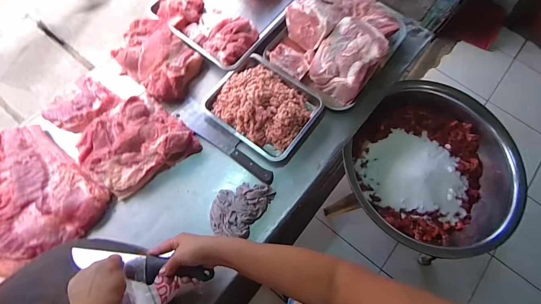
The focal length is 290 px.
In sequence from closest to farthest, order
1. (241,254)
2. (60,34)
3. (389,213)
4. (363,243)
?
(241,254), (389,213), (363,243), (60,34)

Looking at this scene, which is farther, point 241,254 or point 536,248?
point 536,248

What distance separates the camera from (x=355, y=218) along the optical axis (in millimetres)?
1388

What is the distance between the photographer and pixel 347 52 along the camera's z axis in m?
0.842

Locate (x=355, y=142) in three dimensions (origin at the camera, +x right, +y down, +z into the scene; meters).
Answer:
(0.318, -0.035, 1.081)

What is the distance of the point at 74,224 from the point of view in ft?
2.433

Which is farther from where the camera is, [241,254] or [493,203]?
[493,203]

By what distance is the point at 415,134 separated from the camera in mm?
1048

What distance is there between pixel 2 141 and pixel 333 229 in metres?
1.286

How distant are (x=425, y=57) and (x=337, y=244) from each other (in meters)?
1.264

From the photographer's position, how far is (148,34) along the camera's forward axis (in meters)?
0.909

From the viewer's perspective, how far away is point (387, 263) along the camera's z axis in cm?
134.7

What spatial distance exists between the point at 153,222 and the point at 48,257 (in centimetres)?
23.3

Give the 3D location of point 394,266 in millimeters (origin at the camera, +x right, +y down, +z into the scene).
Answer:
(580, 535, 1346)

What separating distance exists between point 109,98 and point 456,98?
117.6 centimetres

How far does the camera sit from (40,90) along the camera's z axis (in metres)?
1.688

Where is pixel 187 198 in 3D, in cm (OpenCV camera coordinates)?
(-23.5, 13.1, 81.0)

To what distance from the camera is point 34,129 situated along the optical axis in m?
0.806

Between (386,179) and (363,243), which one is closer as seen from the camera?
(386,179)

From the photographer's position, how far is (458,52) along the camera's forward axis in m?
1.739

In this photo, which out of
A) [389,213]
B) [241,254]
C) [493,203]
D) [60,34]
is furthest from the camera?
[60,34]

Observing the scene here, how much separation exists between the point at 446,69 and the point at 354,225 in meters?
1.118

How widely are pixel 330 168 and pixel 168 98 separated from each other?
87.2 centimetres
